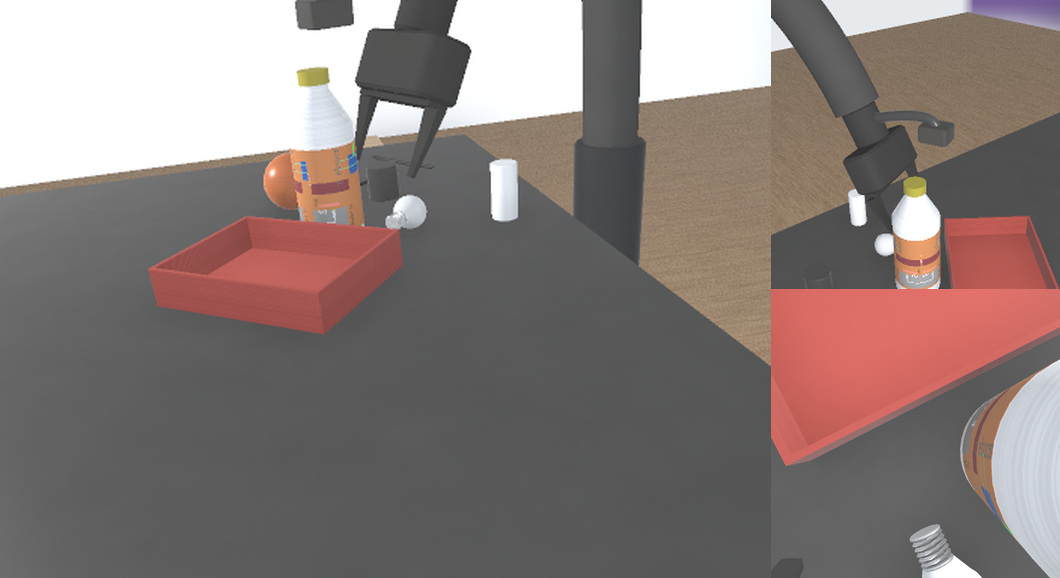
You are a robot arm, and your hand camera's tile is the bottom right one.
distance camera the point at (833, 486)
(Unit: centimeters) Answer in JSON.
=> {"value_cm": 21}
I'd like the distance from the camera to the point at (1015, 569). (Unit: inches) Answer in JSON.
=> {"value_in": 8}
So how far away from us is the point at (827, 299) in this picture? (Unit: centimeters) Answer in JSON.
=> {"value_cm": 21}
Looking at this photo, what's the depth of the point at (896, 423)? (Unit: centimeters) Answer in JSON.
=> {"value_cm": 21}
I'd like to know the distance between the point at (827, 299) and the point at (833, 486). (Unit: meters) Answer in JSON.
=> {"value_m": 0.10}
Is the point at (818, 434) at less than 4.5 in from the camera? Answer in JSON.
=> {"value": false}
